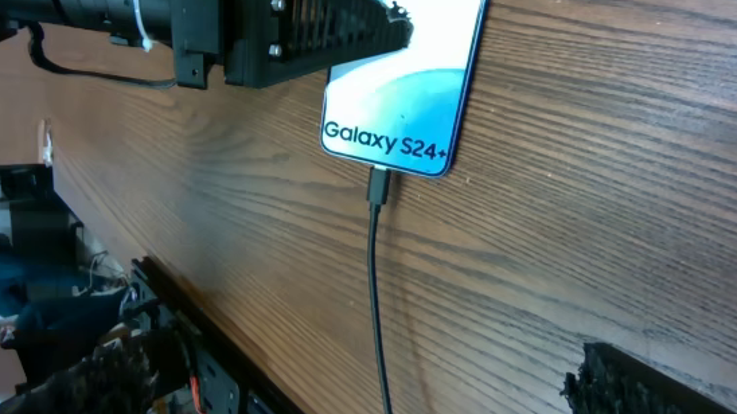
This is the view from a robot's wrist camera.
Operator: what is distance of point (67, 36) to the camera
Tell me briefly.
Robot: Point (67, 36) appears at a camera distance of 631 millimeters.
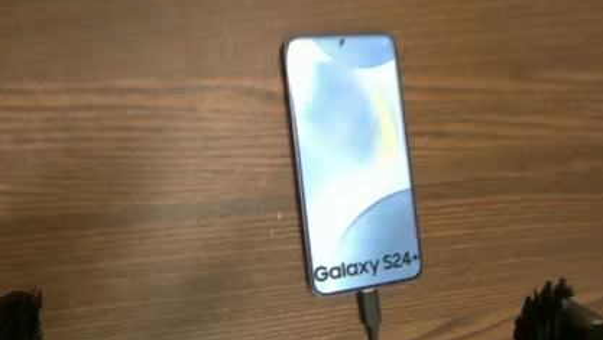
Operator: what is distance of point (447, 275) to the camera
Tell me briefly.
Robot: Point (447, 275) appears at a camera distance of 325 millimeters.
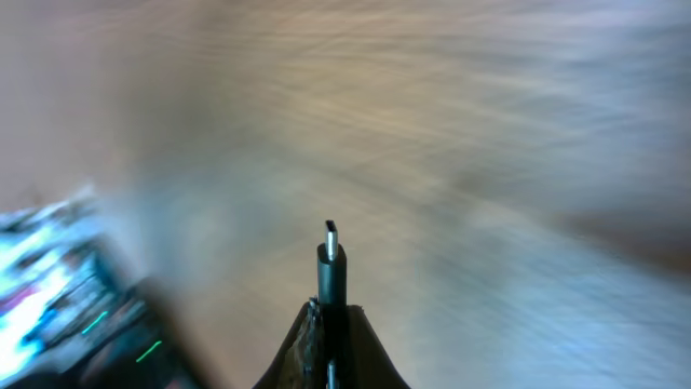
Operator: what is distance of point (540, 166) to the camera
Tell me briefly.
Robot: Point (540, 166) appears at a camera distance of 102 millimeters.
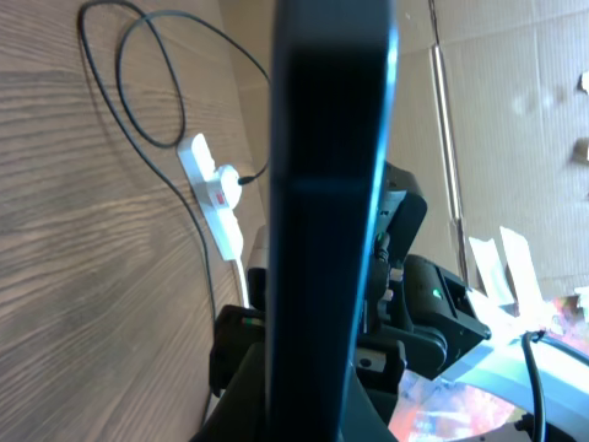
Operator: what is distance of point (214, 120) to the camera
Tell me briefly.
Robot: Point (214, 120) appears at a camera distance of 725 millimeters.
